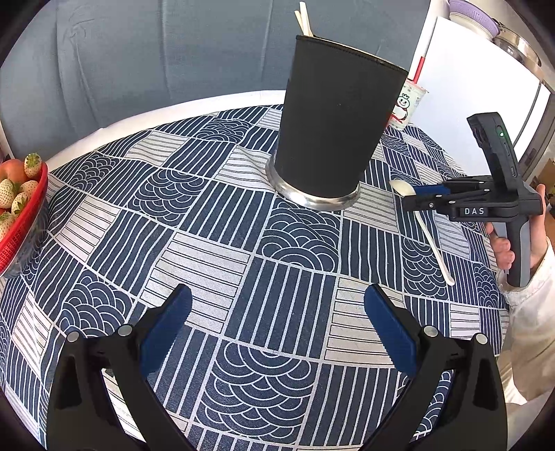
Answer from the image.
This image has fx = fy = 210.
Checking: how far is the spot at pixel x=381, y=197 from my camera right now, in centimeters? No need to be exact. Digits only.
25
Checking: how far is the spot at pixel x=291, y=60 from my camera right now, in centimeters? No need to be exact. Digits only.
36
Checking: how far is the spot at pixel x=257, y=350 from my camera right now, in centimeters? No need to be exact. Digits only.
13
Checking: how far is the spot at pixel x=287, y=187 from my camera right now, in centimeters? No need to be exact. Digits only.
22
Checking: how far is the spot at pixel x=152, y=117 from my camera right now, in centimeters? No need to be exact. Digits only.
30
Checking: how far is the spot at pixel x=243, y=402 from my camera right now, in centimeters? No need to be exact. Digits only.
11
